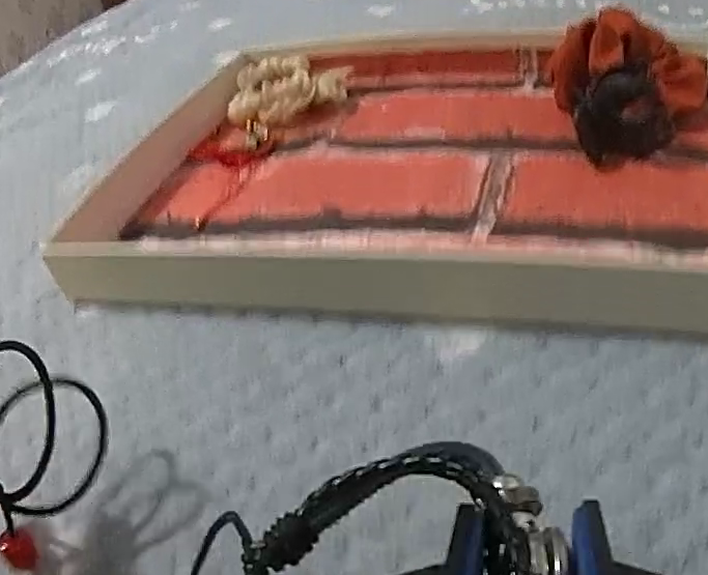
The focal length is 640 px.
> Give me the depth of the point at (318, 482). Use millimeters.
198 millimeters
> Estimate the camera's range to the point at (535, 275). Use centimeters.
20.9 centimeters
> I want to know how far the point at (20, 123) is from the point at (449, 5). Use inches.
17.8 inches
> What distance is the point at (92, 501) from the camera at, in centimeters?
21.4 centimeters
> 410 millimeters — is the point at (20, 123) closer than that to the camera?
No
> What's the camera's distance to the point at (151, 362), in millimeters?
263 millimeters
